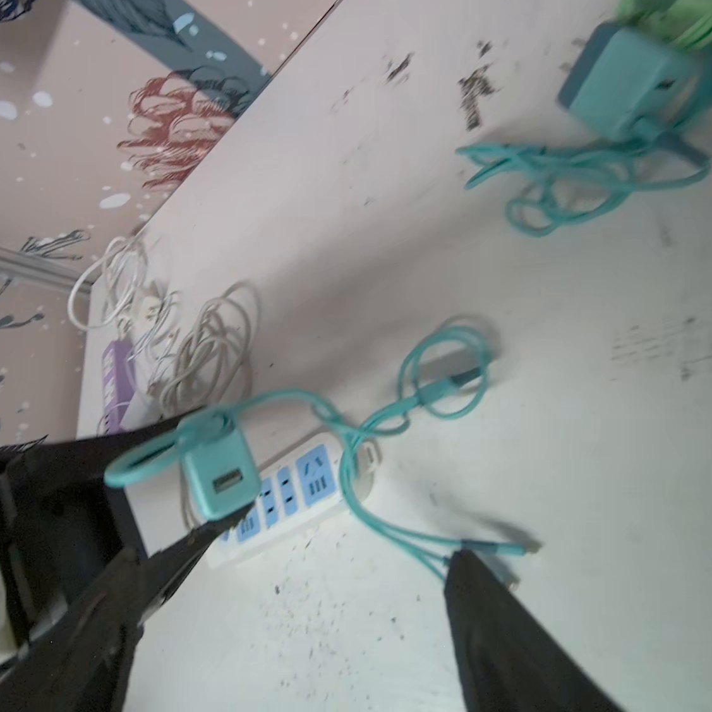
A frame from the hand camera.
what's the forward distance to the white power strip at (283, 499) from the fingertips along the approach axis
183mm
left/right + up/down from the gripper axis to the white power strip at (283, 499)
7mm left, then 180mm down
